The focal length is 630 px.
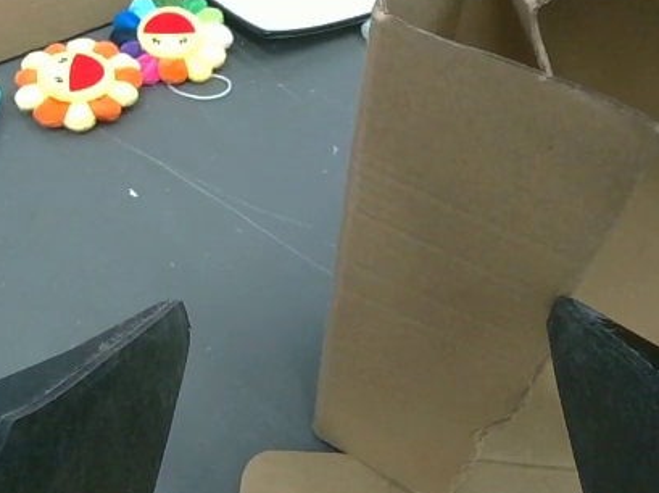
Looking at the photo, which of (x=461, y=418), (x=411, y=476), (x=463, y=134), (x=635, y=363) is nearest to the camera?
(x=635, y=363)

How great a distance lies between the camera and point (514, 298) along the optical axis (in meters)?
0.149

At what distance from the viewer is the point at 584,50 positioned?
16.6 cm

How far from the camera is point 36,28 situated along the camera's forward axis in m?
0.382

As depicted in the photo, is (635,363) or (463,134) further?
(463,134)

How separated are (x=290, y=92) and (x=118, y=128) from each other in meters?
0.104

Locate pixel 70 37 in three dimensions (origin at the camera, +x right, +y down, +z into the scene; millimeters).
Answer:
(-164, -132, 402)

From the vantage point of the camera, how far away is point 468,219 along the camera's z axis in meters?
0.141

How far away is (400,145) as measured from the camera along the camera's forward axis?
0.453 ft

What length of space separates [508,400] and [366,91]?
9.6cm

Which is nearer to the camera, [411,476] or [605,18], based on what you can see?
[605,18]

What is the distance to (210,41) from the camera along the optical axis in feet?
1.275

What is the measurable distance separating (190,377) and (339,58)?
245 mm

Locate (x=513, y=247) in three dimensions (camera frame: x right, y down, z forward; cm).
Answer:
(4.1, 0.0, 13.9)

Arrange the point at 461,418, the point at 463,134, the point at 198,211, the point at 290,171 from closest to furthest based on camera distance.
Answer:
the point at 463,134 < the point at 461,418 < the point at 198,211 < the point at 290,171

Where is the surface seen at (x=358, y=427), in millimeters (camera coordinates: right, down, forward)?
(11, 65, 227)

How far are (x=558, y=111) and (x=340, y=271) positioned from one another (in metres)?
0.080

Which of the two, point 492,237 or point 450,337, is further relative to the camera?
point 450,337

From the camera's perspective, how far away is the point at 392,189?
14.7cm

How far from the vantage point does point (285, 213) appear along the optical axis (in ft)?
1.074

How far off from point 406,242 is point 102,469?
0.084 metres

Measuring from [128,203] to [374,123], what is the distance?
0.214 m

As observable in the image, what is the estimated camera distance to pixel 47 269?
29.2 centimetres
